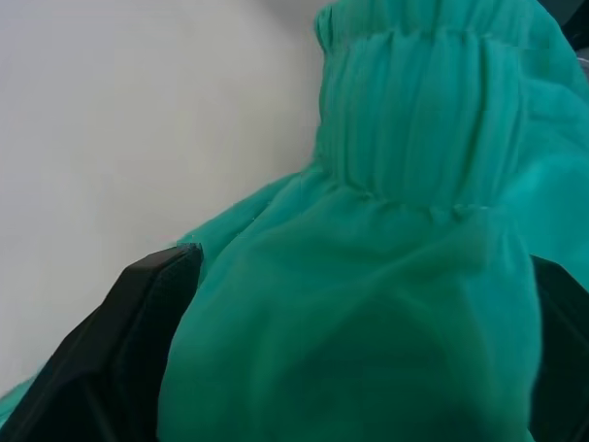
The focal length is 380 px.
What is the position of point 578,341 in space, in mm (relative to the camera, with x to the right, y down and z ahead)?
(49, 21, 64)

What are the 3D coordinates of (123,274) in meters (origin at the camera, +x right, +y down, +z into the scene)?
(-0.036, 0.011, 0.082)

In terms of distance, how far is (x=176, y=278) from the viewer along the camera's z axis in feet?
0.274

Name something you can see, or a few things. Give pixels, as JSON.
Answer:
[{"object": "ribbed waistband", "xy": [427, 121]}]

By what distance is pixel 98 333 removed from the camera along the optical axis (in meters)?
0.064

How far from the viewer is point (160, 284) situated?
0.248 feet

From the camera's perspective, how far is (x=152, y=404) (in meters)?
0.071

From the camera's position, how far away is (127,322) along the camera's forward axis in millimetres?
65

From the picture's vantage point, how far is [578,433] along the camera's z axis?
64 millimetres

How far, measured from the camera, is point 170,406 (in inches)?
3.04

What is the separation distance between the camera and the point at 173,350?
3.28 inches
